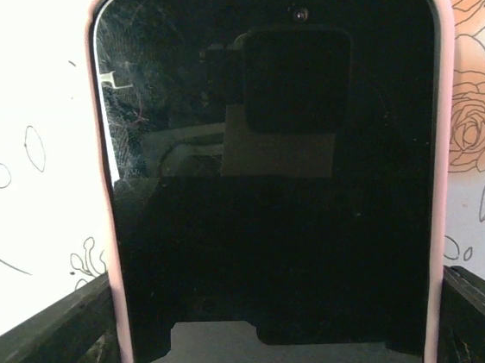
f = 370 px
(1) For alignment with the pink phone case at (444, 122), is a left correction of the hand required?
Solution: nope
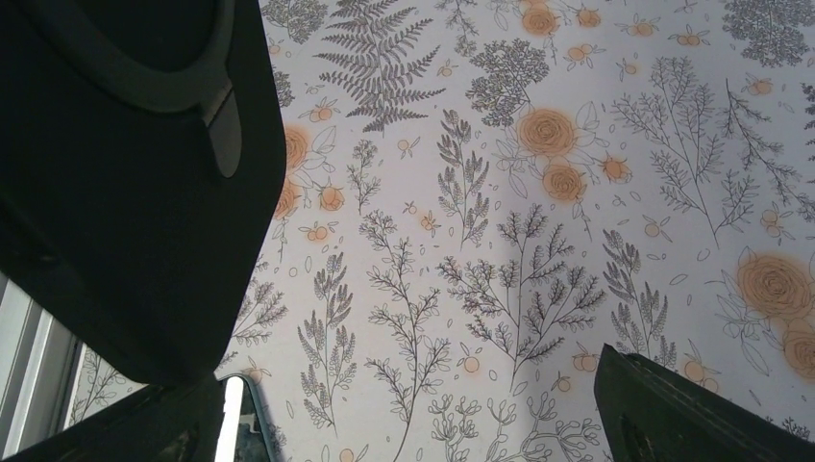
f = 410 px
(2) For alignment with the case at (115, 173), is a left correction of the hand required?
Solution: yep
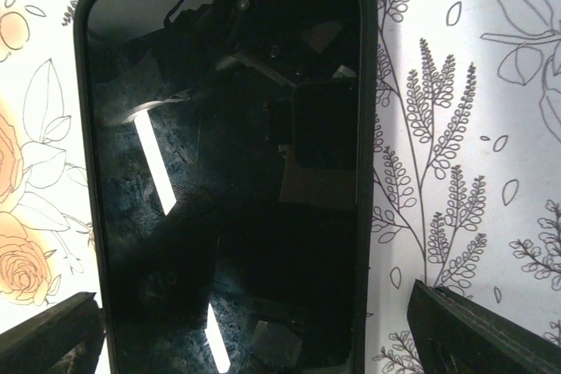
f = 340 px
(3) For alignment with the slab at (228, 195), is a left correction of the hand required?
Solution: yep
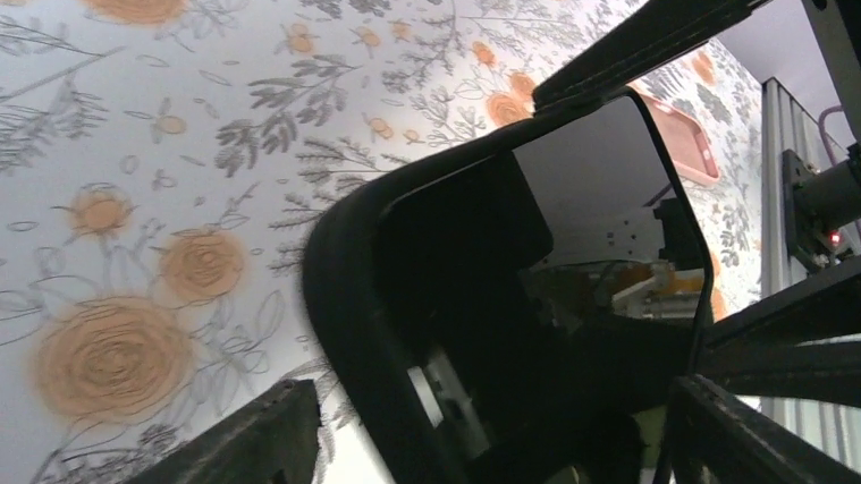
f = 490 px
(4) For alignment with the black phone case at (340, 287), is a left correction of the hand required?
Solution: yep
